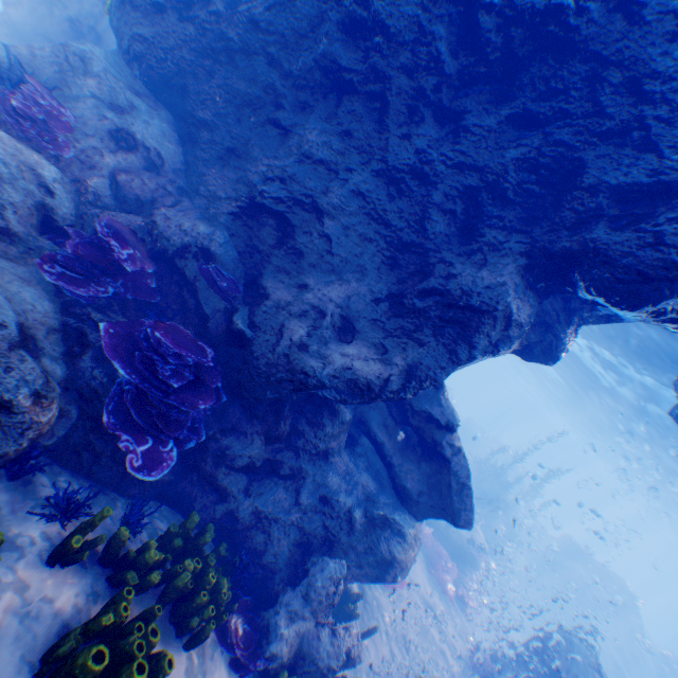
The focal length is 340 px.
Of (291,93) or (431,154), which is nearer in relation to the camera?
(431,154)

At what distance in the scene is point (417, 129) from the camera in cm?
604

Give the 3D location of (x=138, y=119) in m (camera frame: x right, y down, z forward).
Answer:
(-4.29, -4.70, 7.25)

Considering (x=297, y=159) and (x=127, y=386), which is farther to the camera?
(x=297, y=159)

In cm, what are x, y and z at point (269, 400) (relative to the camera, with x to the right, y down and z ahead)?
(-130, 117, 638)

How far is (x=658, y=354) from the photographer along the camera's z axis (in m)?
14.8

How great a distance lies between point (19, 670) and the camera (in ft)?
9.31

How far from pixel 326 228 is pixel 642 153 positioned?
4.89 metres

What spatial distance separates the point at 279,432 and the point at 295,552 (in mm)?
2256

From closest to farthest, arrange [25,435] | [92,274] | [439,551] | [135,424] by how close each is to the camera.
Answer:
[25,435] → [135,424] → [92,274] → [439,551]

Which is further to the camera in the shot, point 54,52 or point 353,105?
point 54,52

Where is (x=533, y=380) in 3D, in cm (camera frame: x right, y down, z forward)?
(2833, 610, 4941)

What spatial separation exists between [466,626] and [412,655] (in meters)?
6.68

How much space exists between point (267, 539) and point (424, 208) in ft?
21.9

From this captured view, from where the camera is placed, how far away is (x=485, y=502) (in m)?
25.4

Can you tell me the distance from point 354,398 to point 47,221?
5499 millimetres

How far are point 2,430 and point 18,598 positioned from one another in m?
1.56

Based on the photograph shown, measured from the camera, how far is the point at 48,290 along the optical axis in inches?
183

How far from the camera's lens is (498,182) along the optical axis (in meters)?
5.87

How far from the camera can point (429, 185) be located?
6.17 metres

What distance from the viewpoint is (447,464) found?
7000 millimetres

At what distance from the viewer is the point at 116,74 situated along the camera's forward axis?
7.22 m

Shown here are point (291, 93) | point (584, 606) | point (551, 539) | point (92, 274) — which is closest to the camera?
point (92, 274)
